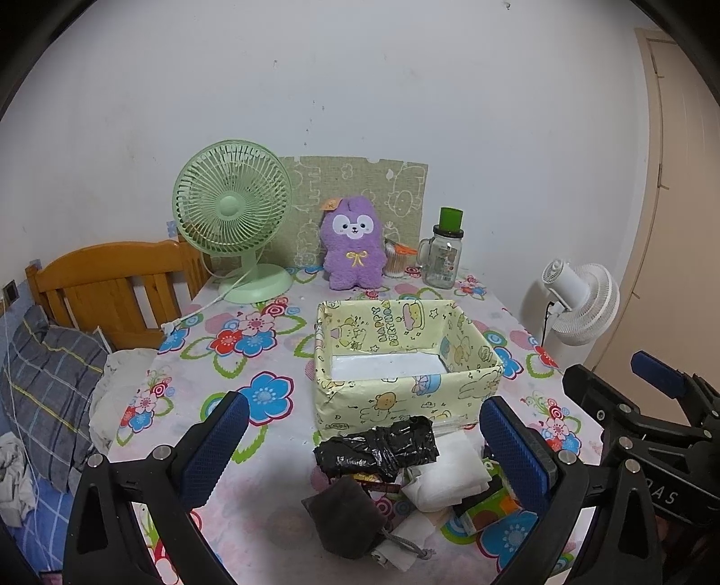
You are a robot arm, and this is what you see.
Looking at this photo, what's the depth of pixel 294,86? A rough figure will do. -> 0.46 metres
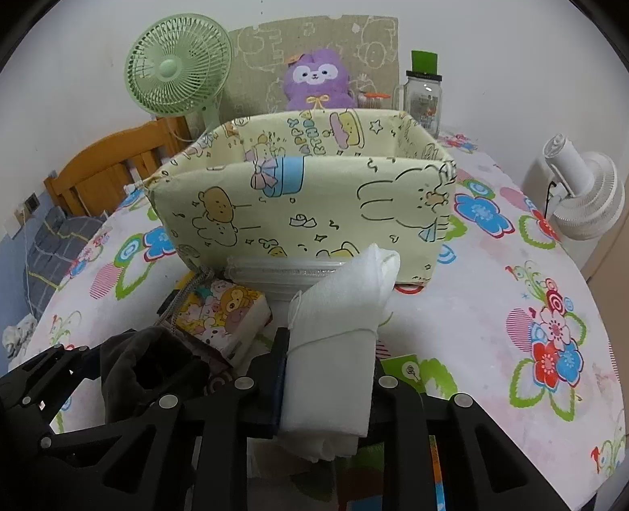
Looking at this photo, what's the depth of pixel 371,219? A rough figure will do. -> 0.14 metres
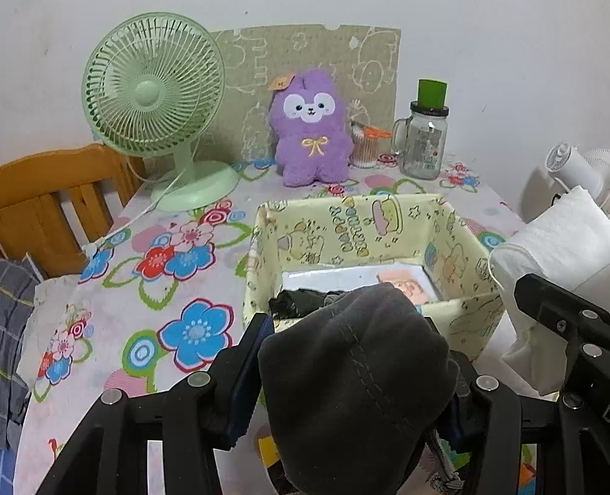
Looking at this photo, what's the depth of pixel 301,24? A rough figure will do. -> 0.48 metres
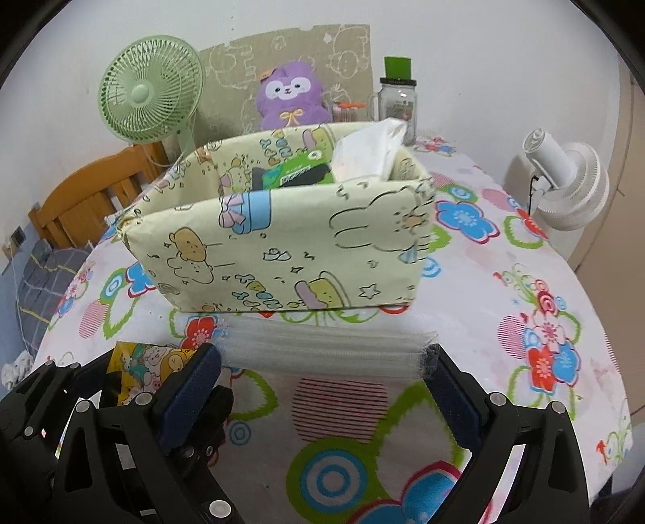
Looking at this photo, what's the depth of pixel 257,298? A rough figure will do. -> 0.16 metres
